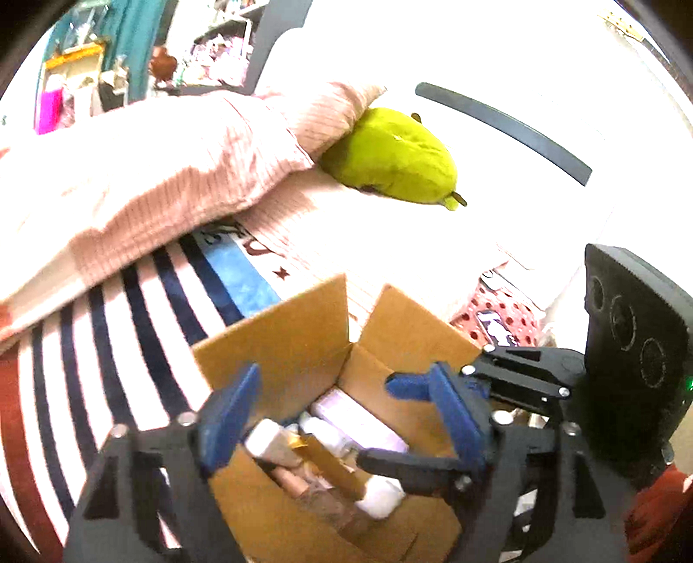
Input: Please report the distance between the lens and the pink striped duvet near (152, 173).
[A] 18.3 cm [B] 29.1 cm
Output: B
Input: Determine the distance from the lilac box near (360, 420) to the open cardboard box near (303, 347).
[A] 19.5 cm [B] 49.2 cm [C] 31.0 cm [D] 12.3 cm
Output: D
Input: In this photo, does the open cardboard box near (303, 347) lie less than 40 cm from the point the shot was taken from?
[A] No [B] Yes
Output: B
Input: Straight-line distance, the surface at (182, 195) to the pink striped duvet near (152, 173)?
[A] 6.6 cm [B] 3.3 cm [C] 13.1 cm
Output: A
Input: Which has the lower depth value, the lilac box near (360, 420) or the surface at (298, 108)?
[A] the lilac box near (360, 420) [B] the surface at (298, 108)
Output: A
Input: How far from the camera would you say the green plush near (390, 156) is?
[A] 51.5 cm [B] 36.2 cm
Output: A
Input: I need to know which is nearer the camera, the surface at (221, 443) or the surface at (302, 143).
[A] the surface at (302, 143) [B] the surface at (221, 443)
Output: B
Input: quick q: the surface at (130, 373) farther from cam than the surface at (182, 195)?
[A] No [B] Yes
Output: A
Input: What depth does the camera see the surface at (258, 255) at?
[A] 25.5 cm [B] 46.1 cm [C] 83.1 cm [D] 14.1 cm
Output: B
